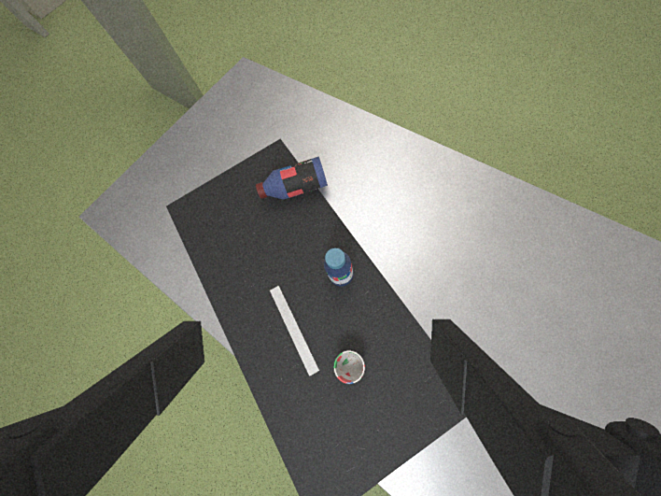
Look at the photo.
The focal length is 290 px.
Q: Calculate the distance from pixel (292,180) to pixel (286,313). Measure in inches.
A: 10 inches.
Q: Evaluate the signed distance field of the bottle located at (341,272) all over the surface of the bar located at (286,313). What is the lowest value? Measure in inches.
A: 3 inches.
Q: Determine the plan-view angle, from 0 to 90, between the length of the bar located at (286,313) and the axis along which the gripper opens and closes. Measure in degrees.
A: 62 degrees.
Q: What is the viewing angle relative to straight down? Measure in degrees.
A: 23 degrees.
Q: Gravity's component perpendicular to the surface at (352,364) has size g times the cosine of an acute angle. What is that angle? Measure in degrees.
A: 0 degrees.
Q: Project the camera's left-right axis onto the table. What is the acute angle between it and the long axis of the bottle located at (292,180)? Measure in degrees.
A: 15 degrees.
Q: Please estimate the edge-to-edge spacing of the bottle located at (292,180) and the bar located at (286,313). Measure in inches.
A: 7 inches.
